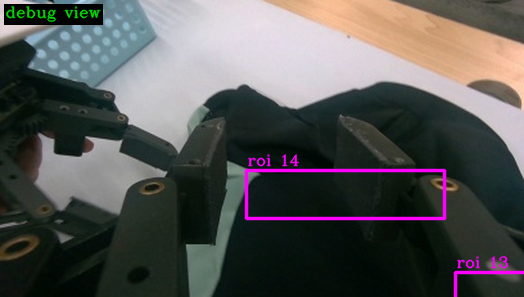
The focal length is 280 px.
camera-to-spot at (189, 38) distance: 364mm
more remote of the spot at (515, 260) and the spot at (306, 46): the spot at (306, 46)
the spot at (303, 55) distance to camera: 316mm
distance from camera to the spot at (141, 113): 318mm
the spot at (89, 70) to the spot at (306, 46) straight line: 260mm
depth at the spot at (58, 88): 180mm
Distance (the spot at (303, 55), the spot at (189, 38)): 155mm
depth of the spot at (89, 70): 333mm
